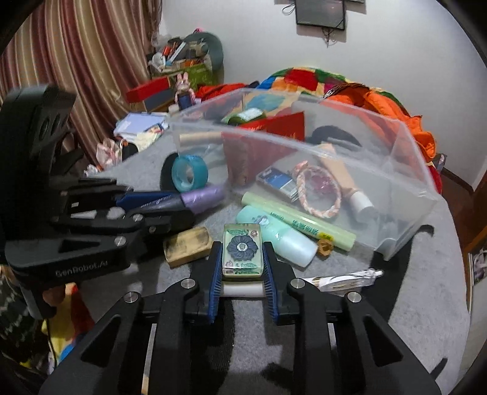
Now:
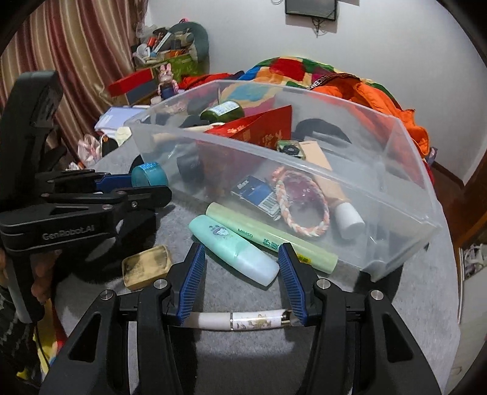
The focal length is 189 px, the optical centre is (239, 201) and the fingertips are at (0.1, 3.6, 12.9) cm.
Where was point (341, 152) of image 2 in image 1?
[353, 155]
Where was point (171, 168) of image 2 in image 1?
[211, 160]
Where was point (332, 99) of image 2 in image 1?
[344, 108]
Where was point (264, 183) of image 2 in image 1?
[287, 174]
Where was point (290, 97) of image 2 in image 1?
[305, 106]
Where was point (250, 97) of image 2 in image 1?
[267, 106]
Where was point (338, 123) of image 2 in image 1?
[350, 130]
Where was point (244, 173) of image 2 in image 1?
[268, 164]
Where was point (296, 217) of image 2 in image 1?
[312, 203]
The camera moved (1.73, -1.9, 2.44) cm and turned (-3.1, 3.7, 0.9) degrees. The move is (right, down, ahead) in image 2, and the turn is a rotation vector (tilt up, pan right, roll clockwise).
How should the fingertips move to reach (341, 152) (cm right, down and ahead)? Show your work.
Match in image 1: (353, 155)
Lens distortion: too large to triangulate
Estimated depth ≈ 21.2 cm
Right of the camera ≈ 13.1 cm
Down from the camera ≈ -6.3 cm
Offset = (right, down, depth) − fingertips = (13.1, -6.3, 21.2) − (0.1, 3.6, 12.9) = (13.0, -9.9, 8.3) cm
Between the fingers? no
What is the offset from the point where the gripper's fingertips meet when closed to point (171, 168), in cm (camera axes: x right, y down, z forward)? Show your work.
Match in image 1: (211, 160)
Lens distortion: too large to triangulate
Estimated depth ≈ 15.7 cm
Right of the camera ≈ -6.0 cm
Down from the camera ≈ -2.9 cm
Offset = (right, down, depth) − fingertips = (-6.0, -2.9, 15.7) − (0.1, 3.6, 12.9) = (-6.1, -6.5, 2.8) cm
Between the fingers? no
